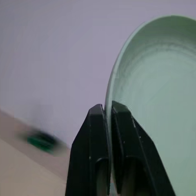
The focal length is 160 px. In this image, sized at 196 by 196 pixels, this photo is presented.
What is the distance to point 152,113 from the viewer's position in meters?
0.124

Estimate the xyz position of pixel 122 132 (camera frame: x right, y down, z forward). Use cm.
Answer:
(1.0, 1.5, 6.8)

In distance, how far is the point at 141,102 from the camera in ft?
0.403

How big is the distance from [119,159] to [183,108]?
0.329 feet

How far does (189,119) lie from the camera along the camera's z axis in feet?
0.463

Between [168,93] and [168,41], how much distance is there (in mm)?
45

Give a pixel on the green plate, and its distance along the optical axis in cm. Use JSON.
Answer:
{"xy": [166, 106], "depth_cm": 13.2}

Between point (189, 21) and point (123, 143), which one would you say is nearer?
point (123, 143)

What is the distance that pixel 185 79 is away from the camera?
0.150 m

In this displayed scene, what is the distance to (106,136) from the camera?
66 millimetres

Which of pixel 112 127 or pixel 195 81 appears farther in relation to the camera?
pixel 195 81

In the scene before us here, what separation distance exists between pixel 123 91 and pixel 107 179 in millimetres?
66

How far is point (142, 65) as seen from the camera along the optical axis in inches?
5.08

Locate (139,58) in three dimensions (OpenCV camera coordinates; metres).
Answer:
(0.033, -0.030, 0.127)

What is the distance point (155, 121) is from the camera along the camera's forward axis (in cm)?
12.3

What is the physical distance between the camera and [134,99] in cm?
12.1

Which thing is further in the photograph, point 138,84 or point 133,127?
point 138,84
